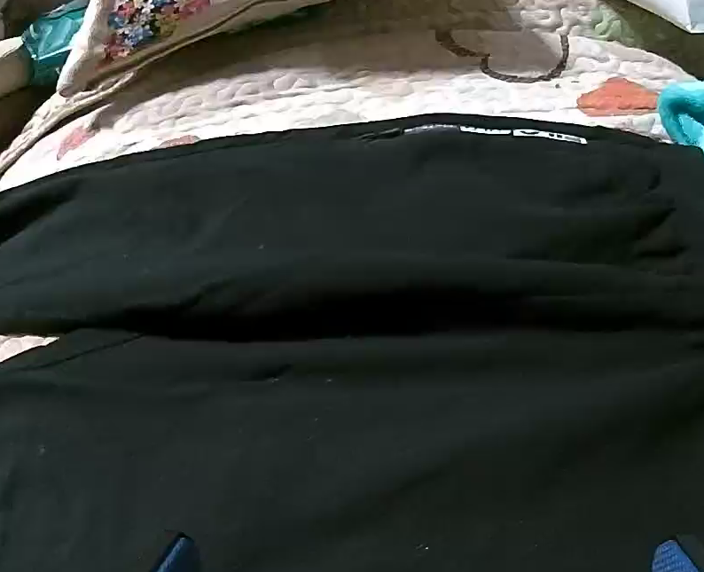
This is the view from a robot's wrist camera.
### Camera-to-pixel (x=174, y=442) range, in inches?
Its depth is about 8 in.

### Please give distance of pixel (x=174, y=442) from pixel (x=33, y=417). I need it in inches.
I get 3 in.

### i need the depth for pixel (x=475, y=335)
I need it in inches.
About 9 in from the camera.

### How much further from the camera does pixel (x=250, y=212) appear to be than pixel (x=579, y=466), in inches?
Approximately 5 in.

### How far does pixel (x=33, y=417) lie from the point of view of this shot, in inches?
That's 8 in.

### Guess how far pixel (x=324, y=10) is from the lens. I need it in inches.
19 in or so.

